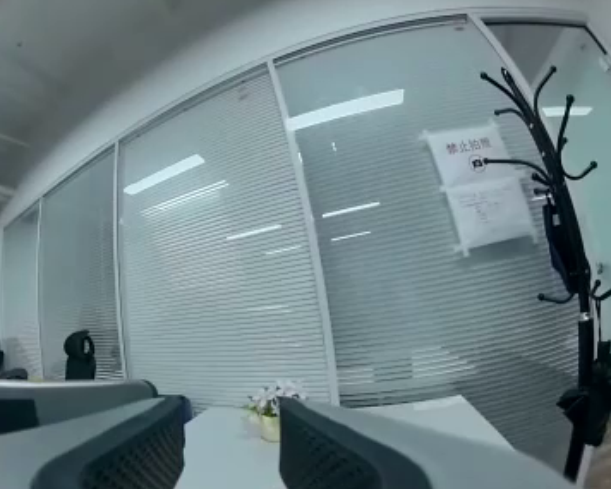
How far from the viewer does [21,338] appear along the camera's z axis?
4.264 ft

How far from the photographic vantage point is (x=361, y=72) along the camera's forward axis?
3.692 ft

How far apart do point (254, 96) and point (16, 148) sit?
10.537 feet

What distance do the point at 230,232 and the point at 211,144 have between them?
0.485 meters

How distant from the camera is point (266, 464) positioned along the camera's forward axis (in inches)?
20.48

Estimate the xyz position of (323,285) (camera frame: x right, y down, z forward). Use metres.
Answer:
(0.068, 0.150, 0.962)

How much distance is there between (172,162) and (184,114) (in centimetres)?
31.2

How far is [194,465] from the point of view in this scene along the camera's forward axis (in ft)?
1.610

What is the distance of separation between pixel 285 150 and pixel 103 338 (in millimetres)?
1433

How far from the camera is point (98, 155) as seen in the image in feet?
4.561

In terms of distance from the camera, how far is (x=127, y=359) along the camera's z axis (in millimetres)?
1062

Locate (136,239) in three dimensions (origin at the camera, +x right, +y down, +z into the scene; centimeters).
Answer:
(-89.9, -4.5, 119.3)

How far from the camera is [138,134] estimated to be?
134.8 cm

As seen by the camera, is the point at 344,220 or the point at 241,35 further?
the point at 241,35

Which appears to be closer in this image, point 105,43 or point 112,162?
point 112,162

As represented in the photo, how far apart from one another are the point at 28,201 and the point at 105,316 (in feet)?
5.860

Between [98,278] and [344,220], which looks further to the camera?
[98,278]

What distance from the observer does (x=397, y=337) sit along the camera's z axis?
0.908m

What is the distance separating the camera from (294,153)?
1101mm

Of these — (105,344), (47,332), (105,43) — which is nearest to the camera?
(105,344)

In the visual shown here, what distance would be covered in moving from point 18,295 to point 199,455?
8.240 ft

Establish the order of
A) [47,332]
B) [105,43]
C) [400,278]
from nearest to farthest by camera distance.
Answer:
[400,278] < [47,332] < [105,43]

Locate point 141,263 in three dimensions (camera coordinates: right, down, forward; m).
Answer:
(-0.844, 0.087, 1.158)
